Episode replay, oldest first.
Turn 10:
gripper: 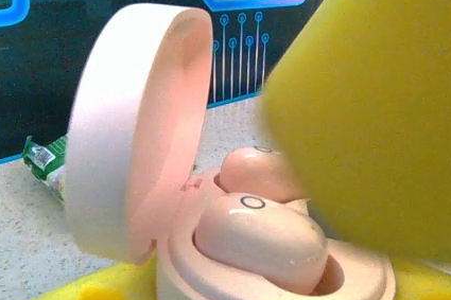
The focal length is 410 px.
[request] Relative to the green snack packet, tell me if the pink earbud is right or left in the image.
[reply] Right.
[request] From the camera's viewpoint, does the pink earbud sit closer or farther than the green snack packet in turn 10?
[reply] Closer.
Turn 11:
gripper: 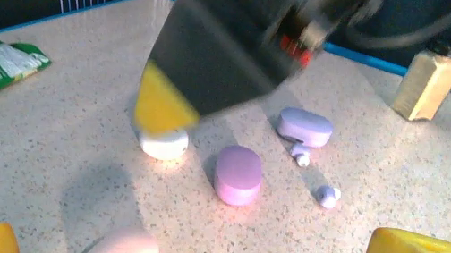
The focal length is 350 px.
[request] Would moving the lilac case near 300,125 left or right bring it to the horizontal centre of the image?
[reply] Left.
